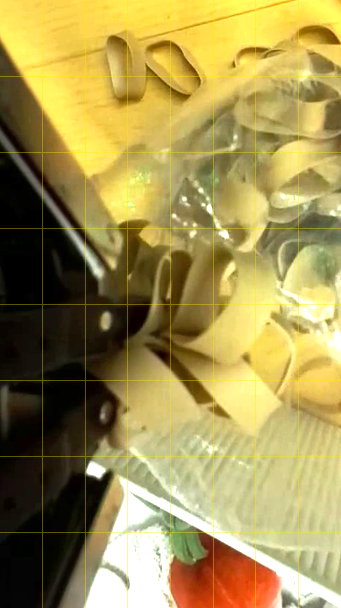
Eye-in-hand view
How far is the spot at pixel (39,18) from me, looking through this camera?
16.8 inches
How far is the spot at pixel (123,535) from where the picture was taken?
20.3 inches
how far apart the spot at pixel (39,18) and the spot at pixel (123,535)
17.6 inches
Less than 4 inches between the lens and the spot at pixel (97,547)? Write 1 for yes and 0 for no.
0
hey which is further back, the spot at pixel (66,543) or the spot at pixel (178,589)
the spot at pixel (178,589)
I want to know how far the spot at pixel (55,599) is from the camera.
4.5 inches
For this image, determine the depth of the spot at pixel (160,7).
15.1 inches
